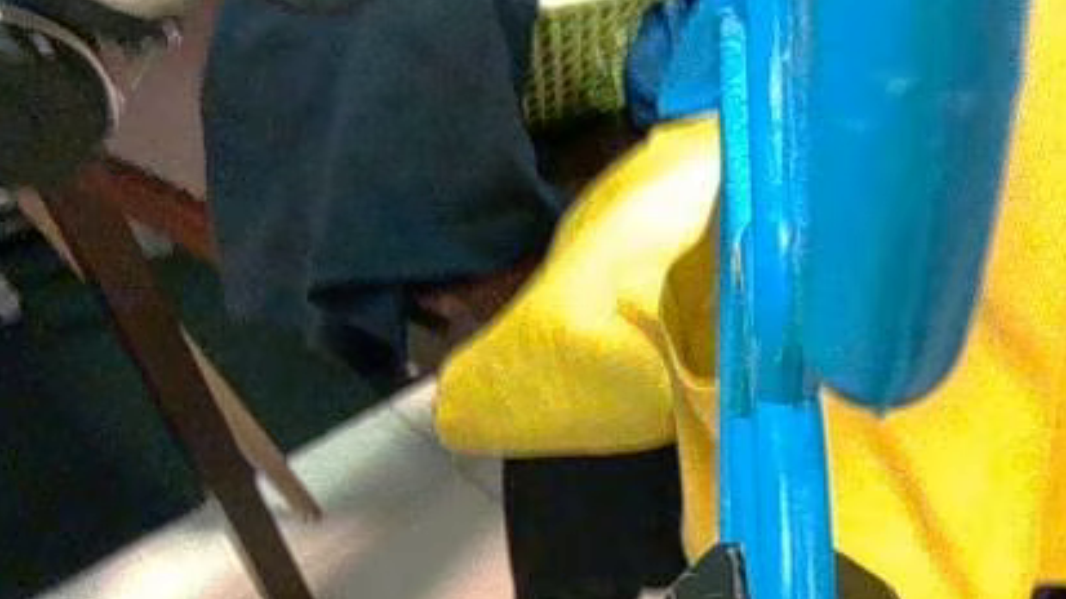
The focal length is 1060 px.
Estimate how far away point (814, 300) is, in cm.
6.3
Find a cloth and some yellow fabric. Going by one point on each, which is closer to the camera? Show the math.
Cloth: pixel (372, 158), depth ≈ 48.6 cm
Yellow fabric: pixel (997, 489), depth ≈ 30.5 cm
Depths: 30.5 < 48.6
Closer to the camera: yellow fabric
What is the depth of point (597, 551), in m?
0.421
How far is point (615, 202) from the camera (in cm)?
44.7
